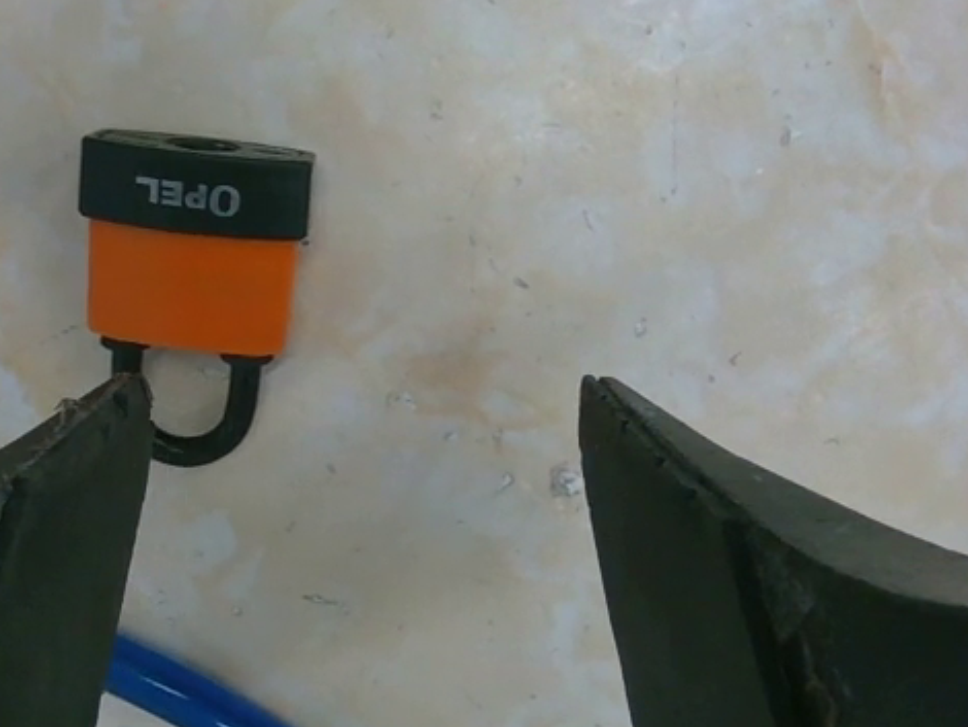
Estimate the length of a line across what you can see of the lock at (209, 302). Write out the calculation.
True size: about 4.1 cm
Edges: (89, 291), (290, 310)
Apparent size = sqrt((290 - 89)^2 + (310 - 291)^2) = 202 px
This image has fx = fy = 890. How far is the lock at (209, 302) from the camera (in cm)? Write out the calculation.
Distance = focal length * true size / apparent size = 890 * 4.1 / 202 = 18.1 cm
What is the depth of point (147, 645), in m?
0.22
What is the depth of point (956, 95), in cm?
18.7
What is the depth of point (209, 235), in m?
0.17
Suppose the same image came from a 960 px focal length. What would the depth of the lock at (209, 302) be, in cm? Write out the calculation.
Distance = focal length * true size / apparent size = 960 * 4.1 / 202 = 19.5 cm
